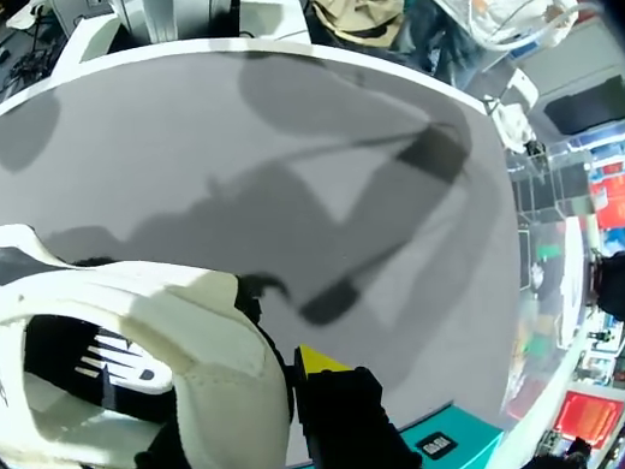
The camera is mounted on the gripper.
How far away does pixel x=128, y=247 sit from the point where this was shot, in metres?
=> 0.224
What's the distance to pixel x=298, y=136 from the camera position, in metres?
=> 0.306
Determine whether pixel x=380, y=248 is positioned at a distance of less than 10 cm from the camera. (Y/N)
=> N
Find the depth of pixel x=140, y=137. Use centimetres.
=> 24.0
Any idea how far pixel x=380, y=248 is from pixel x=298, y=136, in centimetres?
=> 17.7
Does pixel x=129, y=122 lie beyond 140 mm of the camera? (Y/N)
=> Y
